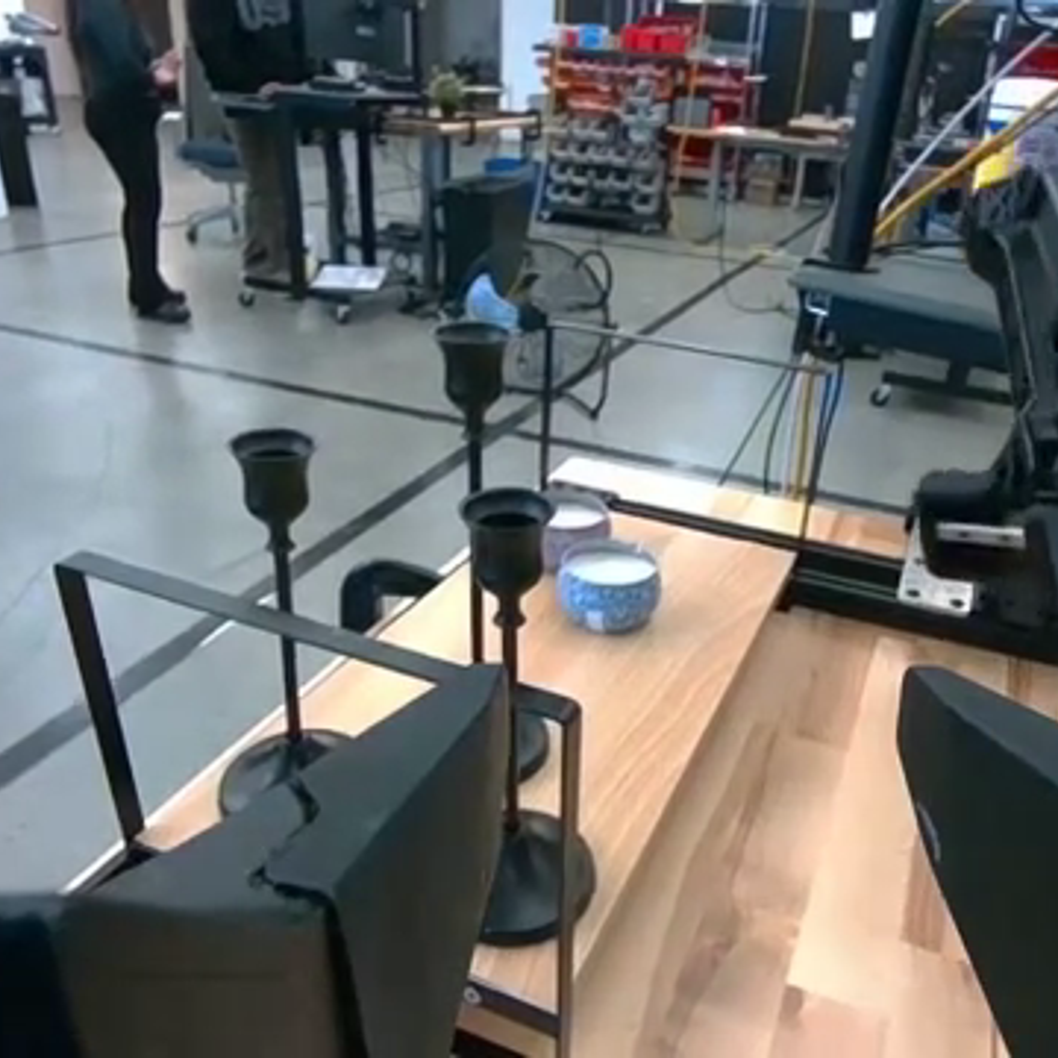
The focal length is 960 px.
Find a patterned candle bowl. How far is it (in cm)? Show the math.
Location: (609, 571)
Edge pixels: (559, 587), (659, 587)
Span in the image = 659 - 559 = 100 px
Actual span ≈ 8.3 cm
Depth = focal length * actual span / span in the image = 960 * 8.3 / 100 = 79.7 cm
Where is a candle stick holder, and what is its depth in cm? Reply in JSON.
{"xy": [271, 454], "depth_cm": 44.5}
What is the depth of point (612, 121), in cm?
474.6
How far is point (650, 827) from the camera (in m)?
0.561
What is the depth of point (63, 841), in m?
1.542
